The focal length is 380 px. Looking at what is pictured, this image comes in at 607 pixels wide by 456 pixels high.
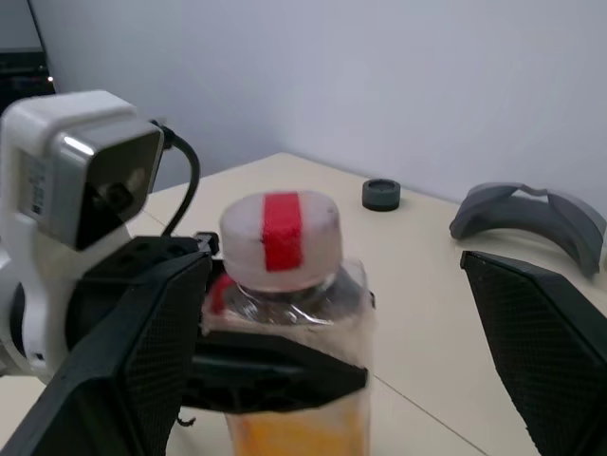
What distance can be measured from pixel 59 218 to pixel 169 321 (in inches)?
2.59

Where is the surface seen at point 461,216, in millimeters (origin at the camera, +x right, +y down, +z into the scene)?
(207, -19, 479)

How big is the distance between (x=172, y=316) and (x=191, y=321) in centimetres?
1.1

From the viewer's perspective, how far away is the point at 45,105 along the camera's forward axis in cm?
10.8

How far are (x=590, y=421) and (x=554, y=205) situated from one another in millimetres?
447

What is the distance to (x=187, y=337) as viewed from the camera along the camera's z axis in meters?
0.08

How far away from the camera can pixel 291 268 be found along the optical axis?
110 mm

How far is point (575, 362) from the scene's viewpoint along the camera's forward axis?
61mm

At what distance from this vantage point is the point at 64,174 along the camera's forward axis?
0.10 metres

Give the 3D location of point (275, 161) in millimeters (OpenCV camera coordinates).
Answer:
(-54, -151, 805)

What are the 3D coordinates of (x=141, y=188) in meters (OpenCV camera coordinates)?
(-0.059, -0.016, 0.139)

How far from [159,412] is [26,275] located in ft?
0.29

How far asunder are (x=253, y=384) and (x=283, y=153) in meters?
0.77

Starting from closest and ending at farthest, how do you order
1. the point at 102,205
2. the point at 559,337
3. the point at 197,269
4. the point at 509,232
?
the point at 559,337, the point at 197,269, the point at 102,205, the point at 509,232

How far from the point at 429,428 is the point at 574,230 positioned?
11.67 inches

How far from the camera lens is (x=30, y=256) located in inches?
4.65

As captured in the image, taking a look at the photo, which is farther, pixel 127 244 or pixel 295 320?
pixel 127 244

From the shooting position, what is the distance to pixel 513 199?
1.538 ft

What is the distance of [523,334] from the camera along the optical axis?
0.07m

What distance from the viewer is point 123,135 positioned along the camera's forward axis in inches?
4.66

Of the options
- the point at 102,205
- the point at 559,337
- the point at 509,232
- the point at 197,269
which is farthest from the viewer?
the point at 509,232

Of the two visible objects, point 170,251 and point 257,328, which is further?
point 170,251
